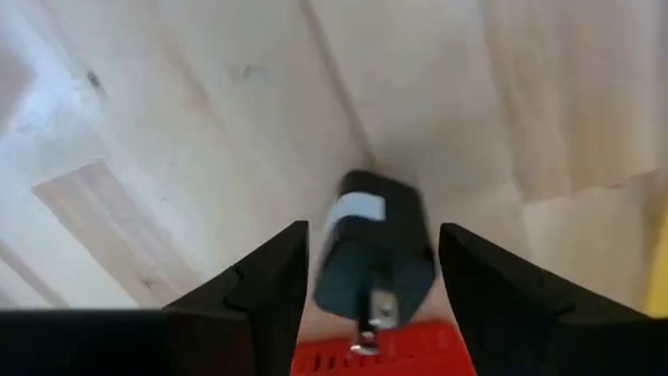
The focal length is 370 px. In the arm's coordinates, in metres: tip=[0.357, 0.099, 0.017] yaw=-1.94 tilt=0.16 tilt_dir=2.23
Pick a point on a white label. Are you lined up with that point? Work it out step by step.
White label: pixel (366, 206)
Going straight down, the gripper lands at: (376, 237)
Offset right in the picture ≈ -0.003 m
Offset up in the picture ≈ 0.008 m
Picture right, in the arm's axes = (cos(yaw), sin(yaw)) = (cos(-1.94), sin(-1.94)) = (-0.361, -0.933)
Picture up, in the arm's axes = (-sin(yaw), cos(yaw)) = (0.933, -0.361)
Move = offset right * picture right + offset up * picture up = -0.003 * (-0.361, -0.933) + 0.008 * (0.933, -0.361) = (0.009, 0.000) m
Goal = tip + move = (0.357, 0.099) + (0.009, 0.000) = (0.366, 0.099) m
Length of the move = sqrt(0.009^2 + 0.000^2) = 0.009 m
Lined up (within 0.02 m)? 0.009 < 0.02, so yes
